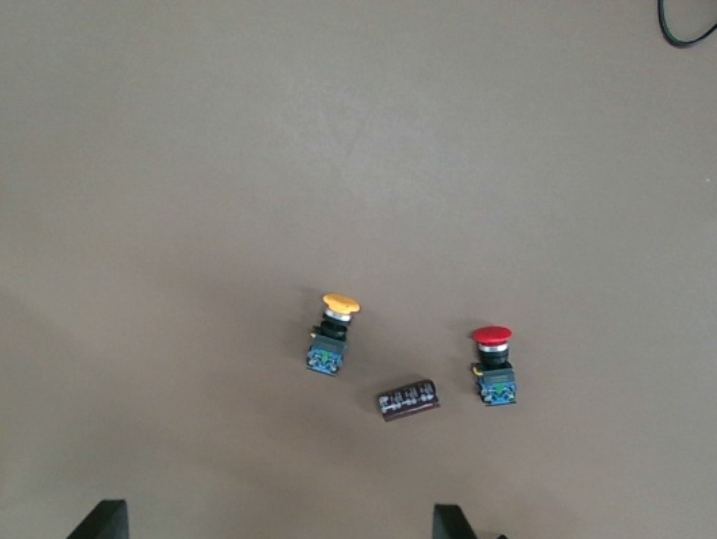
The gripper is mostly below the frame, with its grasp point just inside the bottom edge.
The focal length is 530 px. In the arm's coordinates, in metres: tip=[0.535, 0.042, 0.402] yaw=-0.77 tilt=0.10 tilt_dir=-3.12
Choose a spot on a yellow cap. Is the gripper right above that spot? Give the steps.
Yellow cap: pixel (338, 304)
Where the gripper would land: (330, 317)
Offset right in the image ≈ 0.008 m
Offset up in the image ≈ 0.013 m
Image right, in the arm's axes = (cos(yaw), sin(yaw)) = (cos(-0.77), sin(-0.77)) = (0.718, -0.696)
Image up, in the arm's axes = (-sin(yaw), cos(yaw)) = (0.696, 0.718)
Move = offset right · image right + offset up · image up = 0.008 · (0.718, -0.696) + 0.013 · (0.696, 0.718) = (0.015, 0.004) m
Goal = tip + move = (0.535, 0.042) + (0.015, 0.004) = (0.550, 0.046) m
Length of the move = √(0.015² + 0.004²) = 0.016 m
Lined up (within 0.02 m)? 0.016 < 0.02, so yes
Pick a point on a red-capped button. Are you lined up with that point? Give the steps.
Red-capped button: pixel (493, 335)
Where the gripper would land: (330, 317)
Offset right in the image ≈ 0.165 m
Offset up in the image ≈ -0.020 m
Image right, in the arm's axes = (cos(yaw), sin(yaw)) = (cos(-0.77), sin(-0.77)) = (0.718, -0.696)
Image up, in the arm's axes = (-sin(yaw), cos(yaw)) = (0.696, 0.718)
Move = offset right · image right + offset up · image up = 0.165 · (0.718, -0.696) + (-0.020) · (0.696, 0.718) = (0.105, -0.129) m
Goal = tip + move = (0.535, 0.042) + (0.105, -0.129) = (0.640, -0.087) m
Length of the move = √(0.105² + (-0.129)²) = 0.166 m
Lined up (within 0.02 m)? 0.166 ≥ 0.02, so no
